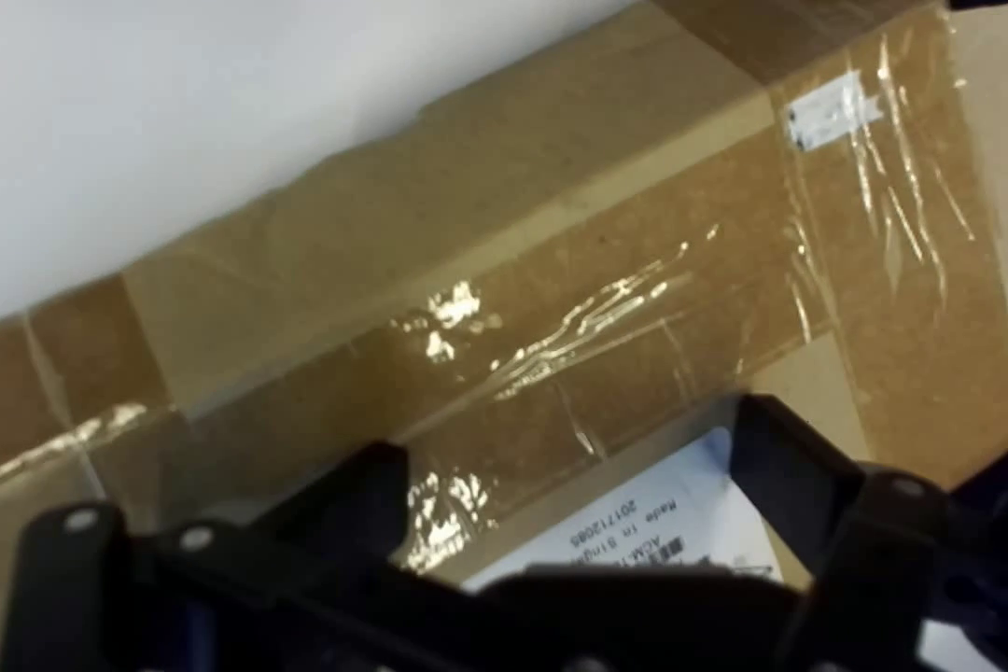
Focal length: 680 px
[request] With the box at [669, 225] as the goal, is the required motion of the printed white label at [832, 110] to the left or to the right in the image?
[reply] Left.
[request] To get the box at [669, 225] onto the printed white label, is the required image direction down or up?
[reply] Up.
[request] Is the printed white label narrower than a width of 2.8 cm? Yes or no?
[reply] Yes.
